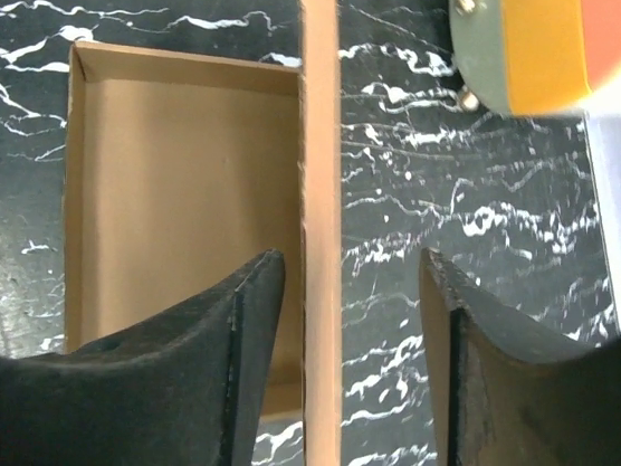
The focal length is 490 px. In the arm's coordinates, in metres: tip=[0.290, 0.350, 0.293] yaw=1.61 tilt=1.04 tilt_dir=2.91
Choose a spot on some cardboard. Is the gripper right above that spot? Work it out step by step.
Cardboard: pixel (203, 183)
Where the gripper would land: (219, 255)
Gap right in the picture ≈ -0.014 m
Gap up in the picture ≈ 0.059 m
Picture right, in the arm's axes = (cos(yaw), sin(yaw)) = (cos(1.61), sin(1.61)) = (-0.039, 0.999)
Picture up, in the arm's axes = (-sin(yaw), cos(yaw)) = (-0.999, -0.039)
Move = gap right * picture right + gap up * picture up = -0.014 * (-0.039, 0.999) + 0.059 * (-0.999, -0.039) = (-0.058, -0.016) m
Target = tip + move = (0.290, 0.350) + (-0.058, -0.016) = (0.232, 0.334) m
Distance to move = sqrt((-0.058)^2 + (-0.016)^2) = 0.060 m
Lined up (within 0.02 m)? 0.060 >= 0.02, so no
